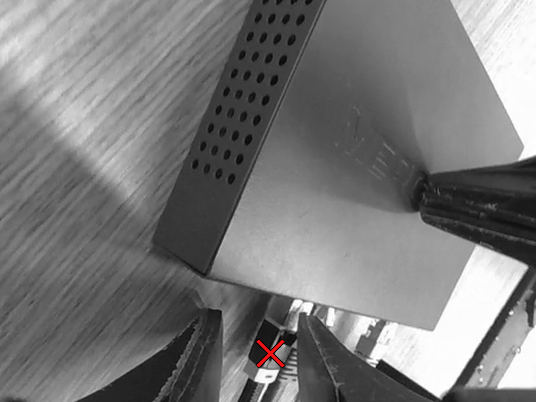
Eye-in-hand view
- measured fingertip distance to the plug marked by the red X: 1.2 centimetres
